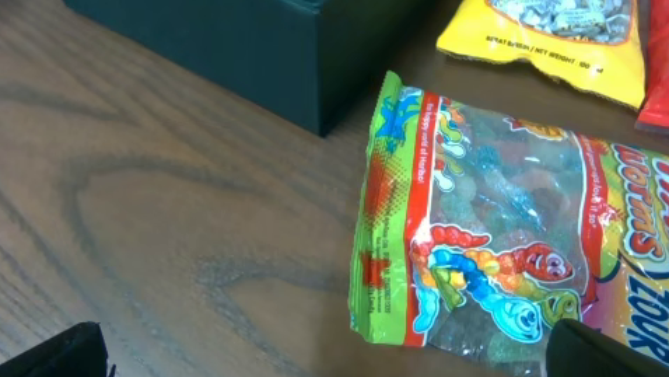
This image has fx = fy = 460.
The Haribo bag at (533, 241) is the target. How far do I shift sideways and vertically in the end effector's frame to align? 0.085 m to the right / 0.022 m down
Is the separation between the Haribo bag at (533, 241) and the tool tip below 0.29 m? yes
